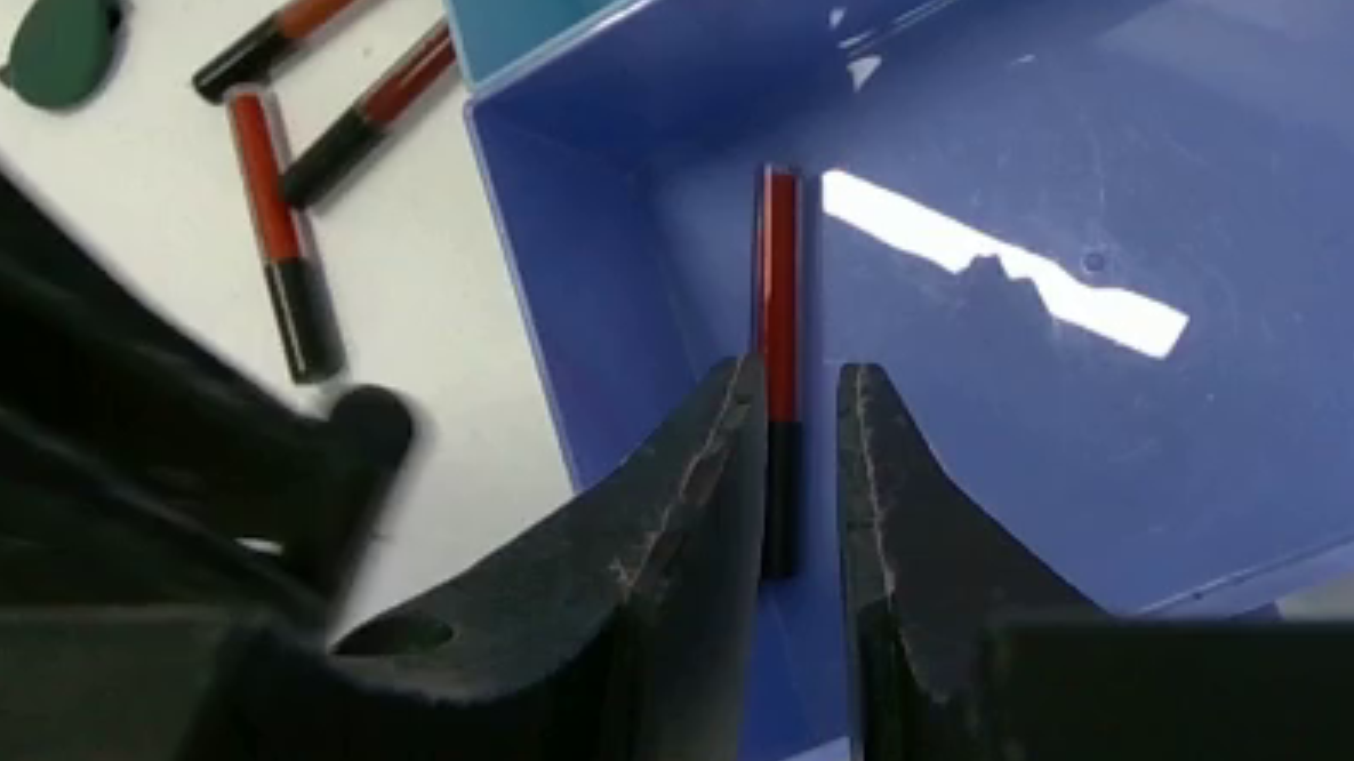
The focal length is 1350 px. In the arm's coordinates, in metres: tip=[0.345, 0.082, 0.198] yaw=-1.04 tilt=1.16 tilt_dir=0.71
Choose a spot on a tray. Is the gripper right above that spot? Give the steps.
Tray: at (1287, 214)
Spot straight below the gripper: (1121, 483)
Gap right in the image ≈ 0.041 m
Gap up in the image ≈ 0.060 m
Image right, in the arm's axes = (cos(yaw), sin(yaw)) = (cos(-1.04), sin(-1.04)) = (0.506, -0.862)
Image up, in the arm's axes = (-sin(yaw), cos(yaw)) = (0.862, 0.506)
Move = gap right × image right + gap up × image up = 0.041 × (0.506, -0.862) + 0.060 × (0.862, 0.506) = (0.072, -0.005) m
New position = tip + move = (0.345, 0.082) + (0.072, -0.005) = (0.417, 0.077) m
Length of the move = √(0.072² + (-0.005)²) = 0.072 m
Lined up (within 0.02 m)? 0.072 ≥ 0.02, so no
